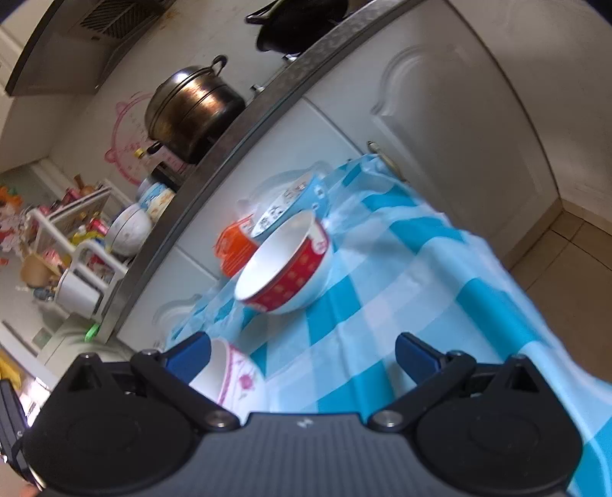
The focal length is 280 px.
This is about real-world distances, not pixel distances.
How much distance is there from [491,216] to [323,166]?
1.350 ft

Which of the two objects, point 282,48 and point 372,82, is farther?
point 282,48

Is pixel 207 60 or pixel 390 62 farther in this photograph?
pixel 207 60

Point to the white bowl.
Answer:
(237, 378)

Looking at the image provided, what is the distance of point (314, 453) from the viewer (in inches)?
1.81

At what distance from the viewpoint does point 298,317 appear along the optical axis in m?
0.259

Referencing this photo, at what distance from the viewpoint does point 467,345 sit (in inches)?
4.55

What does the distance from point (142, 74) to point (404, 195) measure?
3.436 ft

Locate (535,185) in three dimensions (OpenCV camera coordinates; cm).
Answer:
(57.8, -20.5, 52.5)

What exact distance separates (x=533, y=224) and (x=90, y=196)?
1.284 metres

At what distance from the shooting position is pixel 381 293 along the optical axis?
0.631 feet

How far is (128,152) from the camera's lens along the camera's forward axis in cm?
87.5

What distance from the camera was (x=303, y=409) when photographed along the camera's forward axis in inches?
6.68

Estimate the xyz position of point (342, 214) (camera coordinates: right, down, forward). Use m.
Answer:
(0.043, -0.062, 0.332)

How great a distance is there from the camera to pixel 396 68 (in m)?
0.409

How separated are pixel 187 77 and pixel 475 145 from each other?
667mm

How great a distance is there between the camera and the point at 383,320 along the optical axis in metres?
0.174
